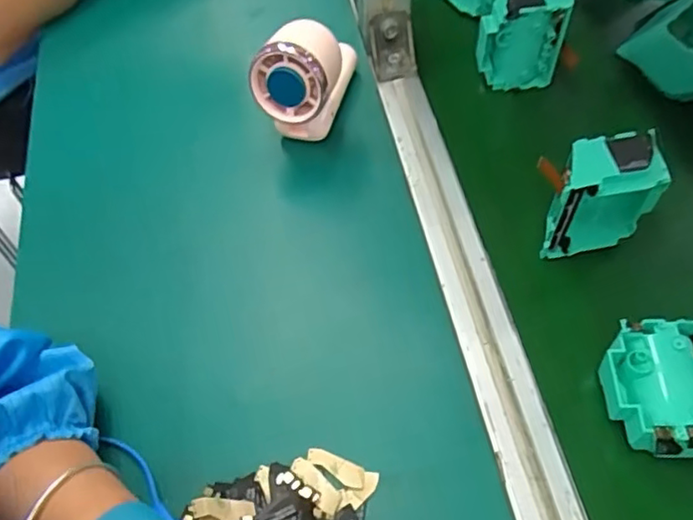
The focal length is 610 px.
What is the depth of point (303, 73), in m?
0.454
